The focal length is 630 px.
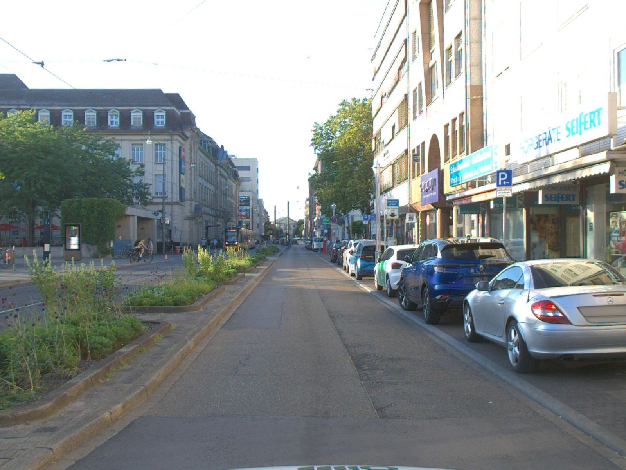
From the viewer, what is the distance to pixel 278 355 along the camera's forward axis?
8.99 meters

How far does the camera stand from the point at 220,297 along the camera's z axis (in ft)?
54.7

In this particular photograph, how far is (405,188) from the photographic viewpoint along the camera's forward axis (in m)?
40.4

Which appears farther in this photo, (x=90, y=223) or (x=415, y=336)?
(x=90, y=223)

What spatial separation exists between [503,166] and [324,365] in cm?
1275

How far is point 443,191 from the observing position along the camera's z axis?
29.9 metres

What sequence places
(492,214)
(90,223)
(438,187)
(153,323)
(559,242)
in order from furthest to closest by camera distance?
(90,223)
(438,187)
(492,214)
(559,242)
(153,323)

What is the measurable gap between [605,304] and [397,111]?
36.8 meters

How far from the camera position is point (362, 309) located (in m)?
15.3

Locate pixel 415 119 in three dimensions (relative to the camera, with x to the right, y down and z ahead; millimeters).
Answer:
(6117, -6606, 37766)

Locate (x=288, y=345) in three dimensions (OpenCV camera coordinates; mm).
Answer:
(-370, 1622, 9772)

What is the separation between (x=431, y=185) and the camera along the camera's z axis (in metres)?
30.8

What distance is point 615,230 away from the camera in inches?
625

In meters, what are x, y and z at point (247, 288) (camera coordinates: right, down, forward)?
(-2.09, 1.62, 20.04)

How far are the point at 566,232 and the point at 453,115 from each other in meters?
9.09

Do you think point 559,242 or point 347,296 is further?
point 559,242

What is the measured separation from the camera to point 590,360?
7.12m

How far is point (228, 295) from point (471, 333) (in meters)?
8.78

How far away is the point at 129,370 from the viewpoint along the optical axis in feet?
23.7

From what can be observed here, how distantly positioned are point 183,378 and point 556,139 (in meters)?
11.1

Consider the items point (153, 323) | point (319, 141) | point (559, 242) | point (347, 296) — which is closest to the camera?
point (153, 323)

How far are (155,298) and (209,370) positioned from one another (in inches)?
240

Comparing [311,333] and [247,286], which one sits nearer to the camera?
[311,333]
